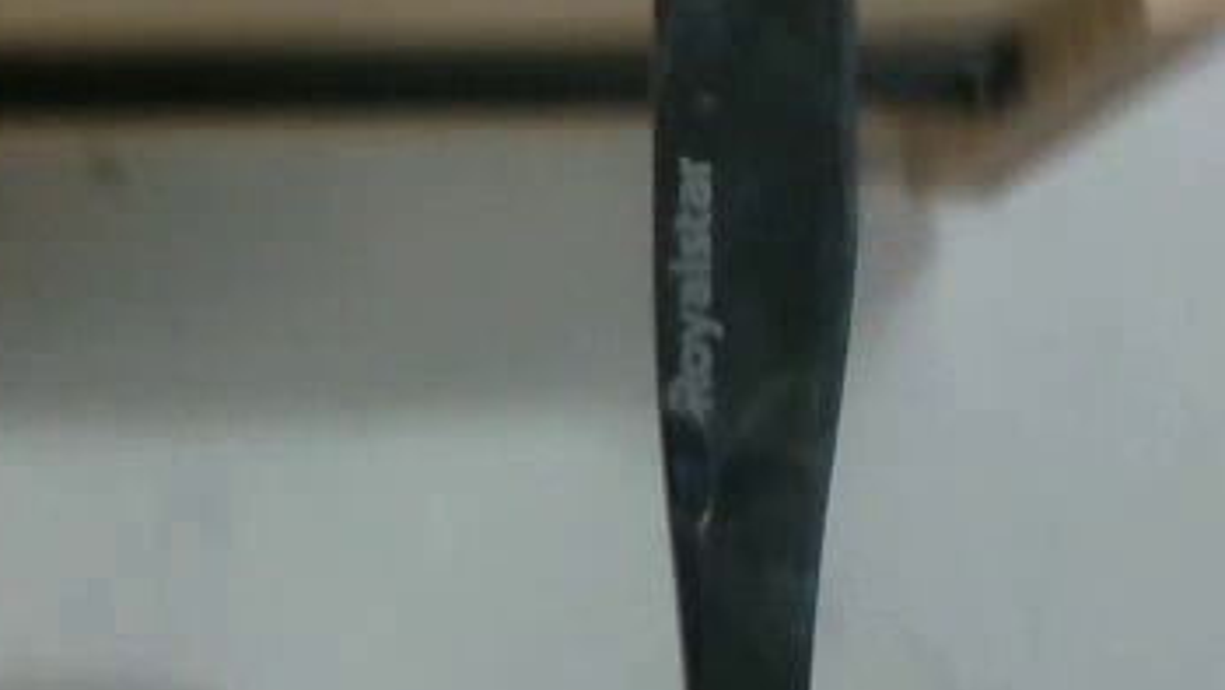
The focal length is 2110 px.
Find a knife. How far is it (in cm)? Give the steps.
Position in the image: (757, 61)
Edge pixels: (656, 241), (852, 241)
Apparent span = 852 - 656 = 196 px
Actual span ≈ 1.6 cm
Distance from the camera = focal length * actual span / apparent span = 2110 * 1.6 / 196 = 17.2 cm
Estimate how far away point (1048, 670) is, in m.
0.390
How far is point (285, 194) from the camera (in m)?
0.392
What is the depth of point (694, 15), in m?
0.171
